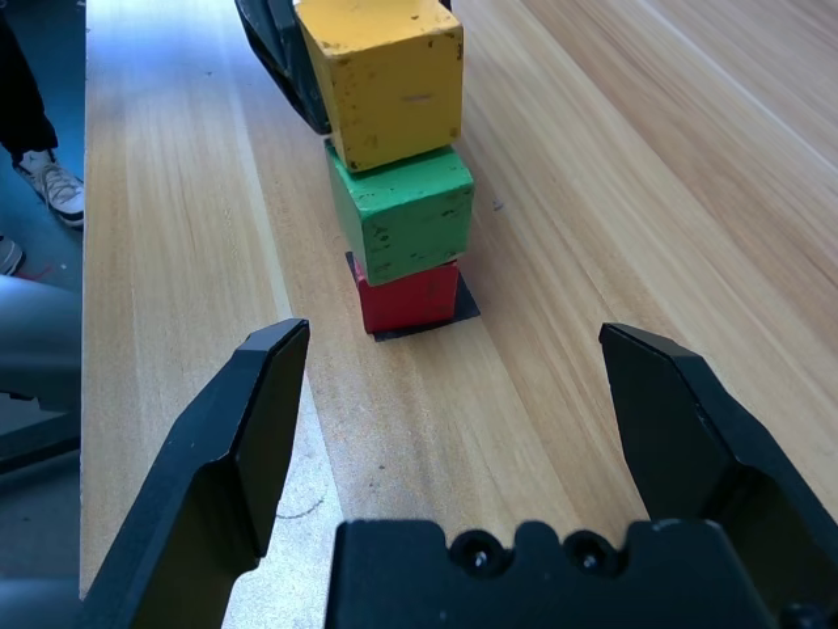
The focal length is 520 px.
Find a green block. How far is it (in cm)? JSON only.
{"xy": [402, 210], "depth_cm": 16.5}
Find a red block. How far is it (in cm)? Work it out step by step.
Pixel: (420, 298)
Opposite edges: (360, 296), (455, 296)
Span in pixels = 455 − 360 = 95 px
Actual span ≈ 4.0 cm
Distance from the camera = focal length × actual span / span in pixels = 520 × 4.0 / 95 = 21.9 cm
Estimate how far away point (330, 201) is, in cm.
27.6
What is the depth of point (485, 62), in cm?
34.4
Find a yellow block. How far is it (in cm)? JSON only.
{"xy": [385, 55], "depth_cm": 14.2}
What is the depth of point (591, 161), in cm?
28.8
